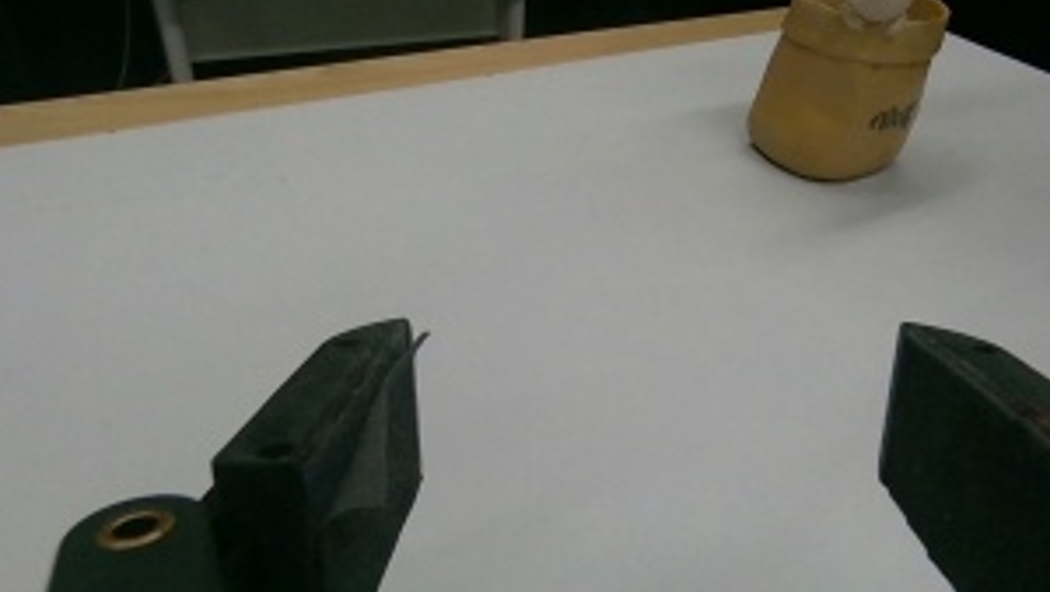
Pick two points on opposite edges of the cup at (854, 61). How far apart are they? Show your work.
Physical size ≈ 7.2 cm
Edge pixels: (781, 34), (922, 87)
Size in the image = √((922 − 781)² + (87 − 34)²) = 151 px
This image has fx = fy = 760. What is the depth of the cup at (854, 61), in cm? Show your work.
Depth = focal length × physical size ÷ size in the image = 760 × 7.2 ÷ 151 = 36.2 cm
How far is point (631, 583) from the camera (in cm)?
19.5
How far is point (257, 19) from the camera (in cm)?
155.8
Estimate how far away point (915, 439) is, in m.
0.095
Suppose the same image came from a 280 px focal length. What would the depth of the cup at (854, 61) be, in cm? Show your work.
Depth = focal length × physical size ÷ size in the image = 280 × 7.2 ÷ 151 = 13.4 cm
